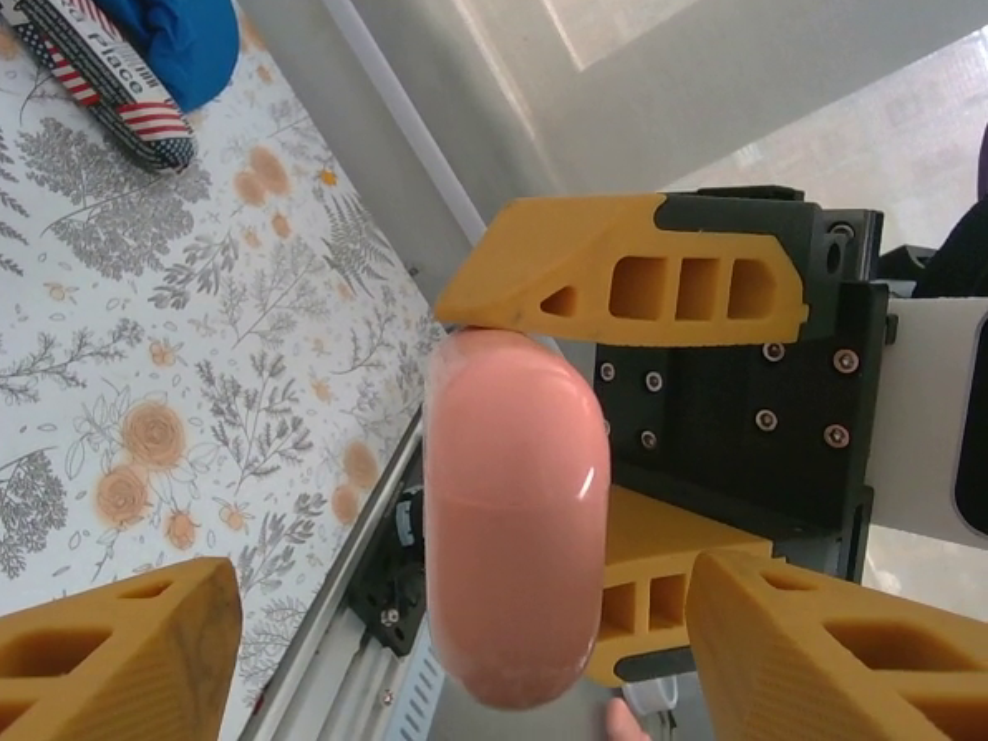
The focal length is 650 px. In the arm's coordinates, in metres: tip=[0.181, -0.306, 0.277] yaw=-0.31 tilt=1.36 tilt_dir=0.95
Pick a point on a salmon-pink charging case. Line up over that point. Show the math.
Salmon-pink charging case: pixel (514, 425)
Where the gripper would land: left of the picture
Gap right in the picture ≈ -0.026 m, after correcting for the viewing angle (in raw pixels, the point is right of the landing spot)
Gap up in the picture ≈ 0.002 m
Picture right, in the arm's axes = (cos(yaw), sin(yaw)) = (cos(-0.31), sin(-0.31)) = (0.952, -0.305)
Picture up, in the arm's axes = (-sin(yaw), cos(yaw)) = (0.305, 0.952)
Move = gap right × picture right + gap up × picture up = -0.026 × (0.952, -0.305) + 0.002 × (0.305, 0.952) = (-0.024, 0.010) m
New position = tip + move = (0.181, -0.306) + (-0.024, 0.010) = (0.157, -0.296) m
Length of the move = √((-0.024)² + 0.010²) = 0.026 m
Already lined up (within 0.02 m)? 0.026 ≥ 0.02, so no
